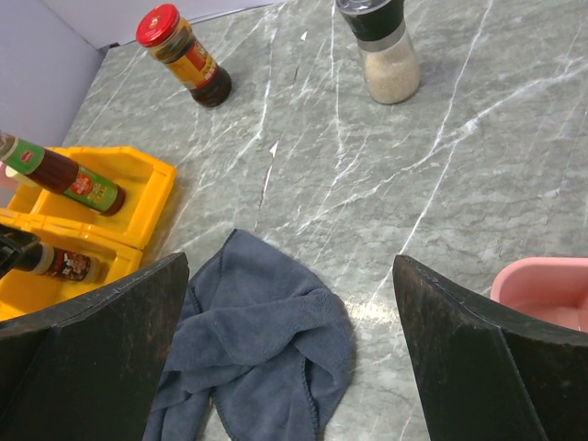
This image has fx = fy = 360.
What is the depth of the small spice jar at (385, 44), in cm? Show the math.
Physical span ≈ 5.1 cm
Opposite edges: (360, 54), (409, 36)
Span in the image = √((409 − 360)² + (54 − 36)²) = 52 px
Depth = focal length × physical span ÷ span in the image = 360 × 5.1 ÷ 52 = 35.3 cm
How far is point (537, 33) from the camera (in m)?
0.383
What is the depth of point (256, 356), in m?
0.339
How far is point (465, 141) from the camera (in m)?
0.369
